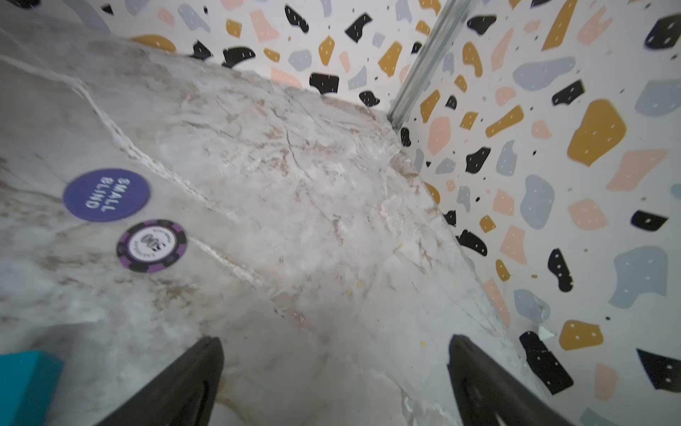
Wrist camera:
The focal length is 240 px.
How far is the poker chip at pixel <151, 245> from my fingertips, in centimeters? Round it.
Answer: 15 centimeters.
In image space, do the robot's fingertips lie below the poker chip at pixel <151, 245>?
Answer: Yes.
